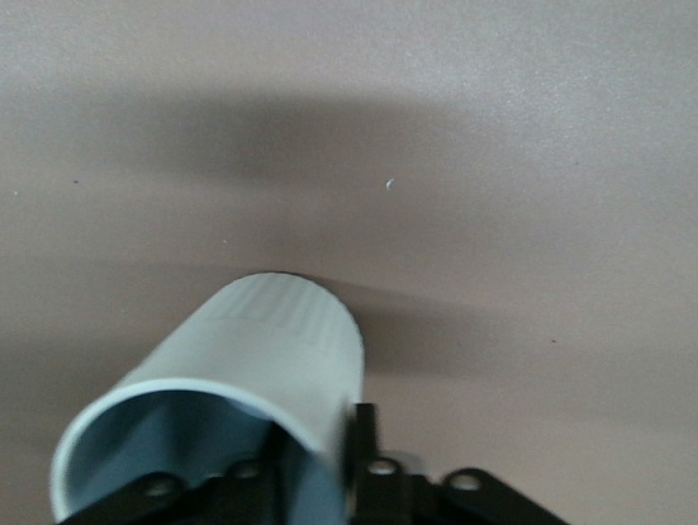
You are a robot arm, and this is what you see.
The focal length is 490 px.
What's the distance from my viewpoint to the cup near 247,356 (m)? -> 0.145
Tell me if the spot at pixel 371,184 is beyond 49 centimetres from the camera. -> no
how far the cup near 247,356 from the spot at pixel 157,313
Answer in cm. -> 10.1
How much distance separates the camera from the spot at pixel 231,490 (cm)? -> 11.2
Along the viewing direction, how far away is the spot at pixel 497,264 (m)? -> 0.204
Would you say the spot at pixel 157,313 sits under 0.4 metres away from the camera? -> yes
